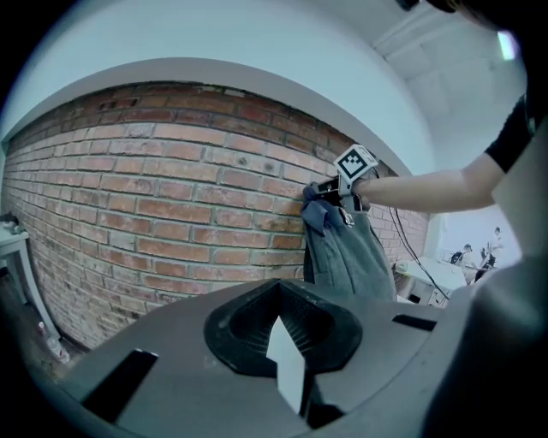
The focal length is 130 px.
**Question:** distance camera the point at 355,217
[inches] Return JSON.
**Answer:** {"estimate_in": 16.9}

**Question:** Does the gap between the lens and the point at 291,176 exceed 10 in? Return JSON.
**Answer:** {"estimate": true}

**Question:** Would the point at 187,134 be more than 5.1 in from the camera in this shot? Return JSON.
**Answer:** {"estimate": true}

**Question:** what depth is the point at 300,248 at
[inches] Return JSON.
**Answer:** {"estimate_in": 18.0}

